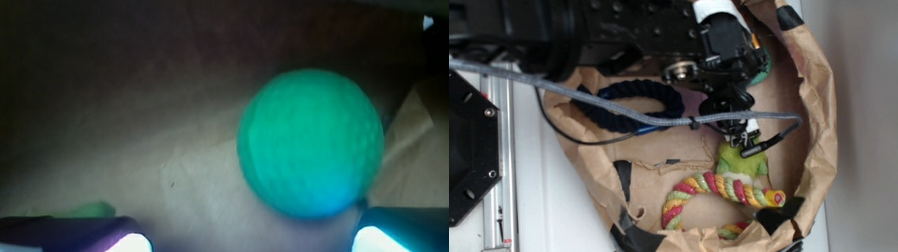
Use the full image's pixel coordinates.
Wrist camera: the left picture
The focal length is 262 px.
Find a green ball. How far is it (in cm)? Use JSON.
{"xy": [310, 141], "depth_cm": 5.9}
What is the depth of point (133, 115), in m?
0.097
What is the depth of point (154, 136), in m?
0.098
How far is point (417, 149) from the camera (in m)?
0.089
